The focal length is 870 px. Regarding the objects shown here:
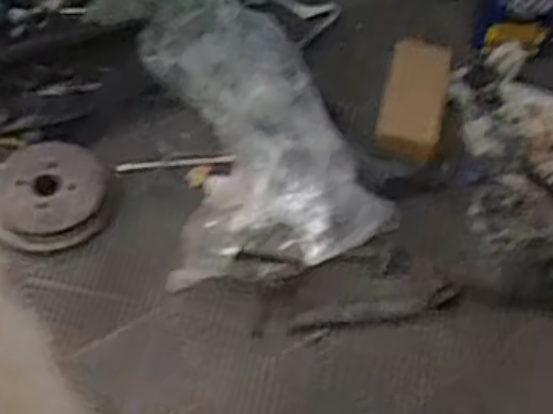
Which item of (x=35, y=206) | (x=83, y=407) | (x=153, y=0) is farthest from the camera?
(x=153, y=0)

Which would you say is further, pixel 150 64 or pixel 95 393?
pixel 150 64

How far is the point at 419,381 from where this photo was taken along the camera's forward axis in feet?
5.187

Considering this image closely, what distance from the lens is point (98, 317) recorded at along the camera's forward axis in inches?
63.10

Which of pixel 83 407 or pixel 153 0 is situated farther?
pixel 153 0

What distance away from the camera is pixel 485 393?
1574mm

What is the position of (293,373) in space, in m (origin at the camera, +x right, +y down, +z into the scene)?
(0.029, 0.294, 1.559)

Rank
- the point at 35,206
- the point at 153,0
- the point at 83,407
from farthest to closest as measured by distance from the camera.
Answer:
1. the point at 153,0
2. the point at 35,206
3. the point at 83,407

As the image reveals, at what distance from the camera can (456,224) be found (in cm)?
174.6

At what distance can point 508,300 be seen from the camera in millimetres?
1627

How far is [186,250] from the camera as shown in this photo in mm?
1670

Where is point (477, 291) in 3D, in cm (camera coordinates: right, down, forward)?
(37.2, 15.5, 163.0)

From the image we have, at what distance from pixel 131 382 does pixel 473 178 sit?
0.839 metres

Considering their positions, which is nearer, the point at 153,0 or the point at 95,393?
the point at 95,393

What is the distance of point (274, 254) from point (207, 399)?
0.306 m

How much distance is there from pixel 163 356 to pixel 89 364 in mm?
129

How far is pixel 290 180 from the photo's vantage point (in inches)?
68.52

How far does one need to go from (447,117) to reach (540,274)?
1.433ft

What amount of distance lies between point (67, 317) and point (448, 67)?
981 millimetres

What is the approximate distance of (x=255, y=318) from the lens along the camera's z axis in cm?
158.4

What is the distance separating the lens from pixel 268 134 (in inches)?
69.81

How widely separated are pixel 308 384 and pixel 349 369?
8.1 cm

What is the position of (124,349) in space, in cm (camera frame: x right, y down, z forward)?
(-26.5, 24.6, 151.6)
